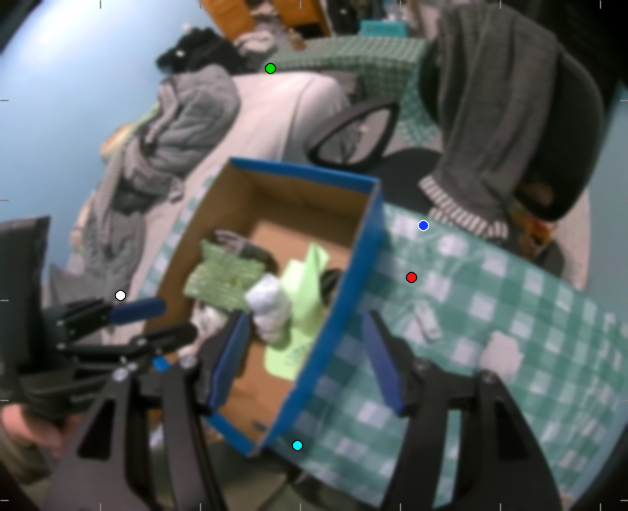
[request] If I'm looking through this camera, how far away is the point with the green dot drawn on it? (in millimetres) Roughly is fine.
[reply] 1379
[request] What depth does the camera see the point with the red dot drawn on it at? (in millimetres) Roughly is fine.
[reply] 287
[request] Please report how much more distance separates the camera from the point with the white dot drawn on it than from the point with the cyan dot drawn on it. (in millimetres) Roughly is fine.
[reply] 626
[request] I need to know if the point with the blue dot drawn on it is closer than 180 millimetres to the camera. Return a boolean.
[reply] false
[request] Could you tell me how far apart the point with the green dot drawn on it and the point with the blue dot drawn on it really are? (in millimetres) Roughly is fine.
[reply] 1752
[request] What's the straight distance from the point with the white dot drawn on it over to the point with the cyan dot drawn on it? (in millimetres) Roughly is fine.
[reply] 1052
